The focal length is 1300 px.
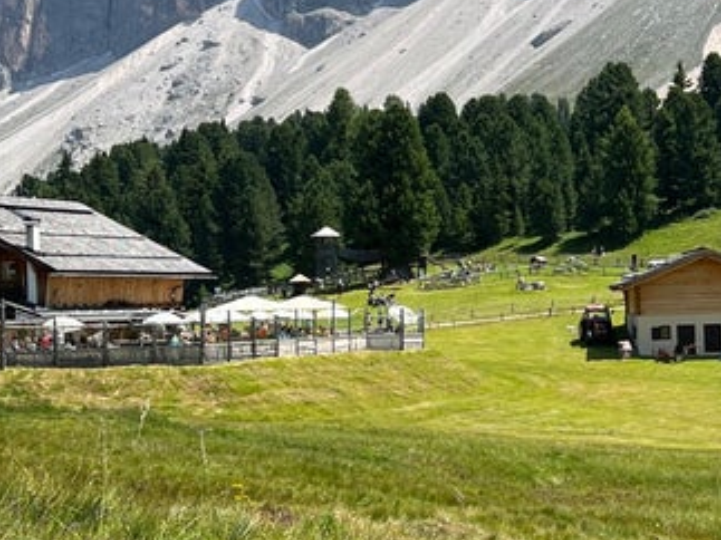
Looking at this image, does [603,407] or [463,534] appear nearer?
[463,534]

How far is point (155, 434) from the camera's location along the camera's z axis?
24.8m

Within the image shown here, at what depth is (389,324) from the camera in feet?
199

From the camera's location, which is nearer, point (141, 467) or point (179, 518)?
point (179, 518)

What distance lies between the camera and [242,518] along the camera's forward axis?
9.80 metres

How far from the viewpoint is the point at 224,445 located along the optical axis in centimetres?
2400

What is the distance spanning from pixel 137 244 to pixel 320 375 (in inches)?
835

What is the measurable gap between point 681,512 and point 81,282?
43.2 m

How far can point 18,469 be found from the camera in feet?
41.3

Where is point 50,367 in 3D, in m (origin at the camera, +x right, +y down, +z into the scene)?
(-10.39, 3.27, 44.82)

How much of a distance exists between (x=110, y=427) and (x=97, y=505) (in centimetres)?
1523

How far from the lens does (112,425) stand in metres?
24.9

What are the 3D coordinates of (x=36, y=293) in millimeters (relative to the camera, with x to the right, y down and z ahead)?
(-14162, 1029, 58598)

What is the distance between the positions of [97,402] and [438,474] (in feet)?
69.7

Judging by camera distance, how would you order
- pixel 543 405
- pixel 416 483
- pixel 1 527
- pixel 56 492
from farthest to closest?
pixel 543 405
pixel 416 483
pixel 56 492
pixel 1 527

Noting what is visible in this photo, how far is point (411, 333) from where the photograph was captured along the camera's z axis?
59.9 meters

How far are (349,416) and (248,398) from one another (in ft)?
11.3

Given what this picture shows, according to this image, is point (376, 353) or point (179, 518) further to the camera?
point (376, 353)

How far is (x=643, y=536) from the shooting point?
676 inches

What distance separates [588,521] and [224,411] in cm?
2588

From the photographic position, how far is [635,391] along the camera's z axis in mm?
52925

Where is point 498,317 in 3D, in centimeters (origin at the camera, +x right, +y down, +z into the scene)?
(843, 293, 7877)

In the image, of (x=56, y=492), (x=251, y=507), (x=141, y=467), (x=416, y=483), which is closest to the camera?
(x=56, y=492)
